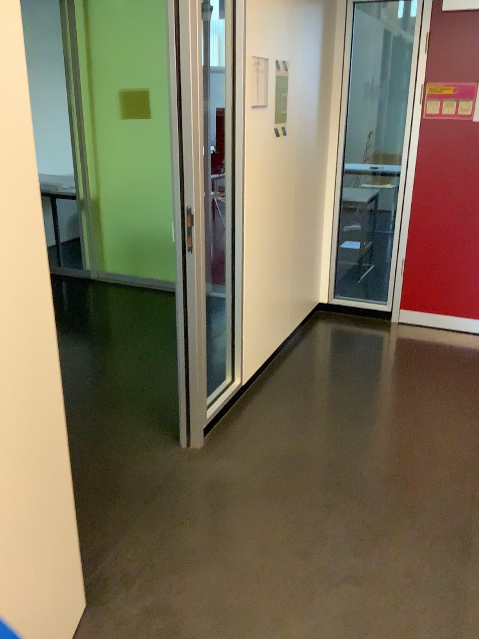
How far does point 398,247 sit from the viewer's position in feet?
13.3

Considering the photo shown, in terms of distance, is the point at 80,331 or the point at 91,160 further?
the point at 91,160

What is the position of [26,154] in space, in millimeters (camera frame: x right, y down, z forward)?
(-471, -363, 1267)

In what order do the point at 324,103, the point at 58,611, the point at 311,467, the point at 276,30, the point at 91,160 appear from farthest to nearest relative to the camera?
the point at 91,160
the point at 324,103
the point at 276,30
the point at 311,467
the point at 58,611

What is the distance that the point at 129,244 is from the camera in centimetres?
495

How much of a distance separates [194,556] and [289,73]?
2448 millimetres

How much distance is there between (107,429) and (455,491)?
161 cm

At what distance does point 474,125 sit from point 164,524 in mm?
2986

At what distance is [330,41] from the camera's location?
12.2 feet

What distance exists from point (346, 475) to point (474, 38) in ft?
8.97

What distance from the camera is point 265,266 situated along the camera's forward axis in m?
3.21

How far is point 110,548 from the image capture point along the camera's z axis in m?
2.08

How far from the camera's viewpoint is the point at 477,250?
12.6 feet

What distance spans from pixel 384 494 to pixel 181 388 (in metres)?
0.98

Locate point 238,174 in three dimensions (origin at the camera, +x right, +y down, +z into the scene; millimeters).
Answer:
(-7, -676, 2663)

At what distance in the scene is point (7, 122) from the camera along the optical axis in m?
1.17

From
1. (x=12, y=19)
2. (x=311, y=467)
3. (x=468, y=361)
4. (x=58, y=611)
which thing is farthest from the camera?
(x=468, y=361)

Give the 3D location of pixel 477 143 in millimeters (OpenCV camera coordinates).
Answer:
(1499, -1106, 3602)

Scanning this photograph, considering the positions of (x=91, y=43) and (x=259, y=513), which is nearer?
(x=259, y=513)

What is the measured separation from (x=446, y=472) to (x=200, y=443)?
110cm

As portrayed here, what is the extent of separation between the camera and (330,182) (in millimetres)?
4036

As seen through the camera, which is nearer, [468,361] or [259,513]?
[259,513]

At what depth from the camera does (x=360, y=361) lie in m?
3.57
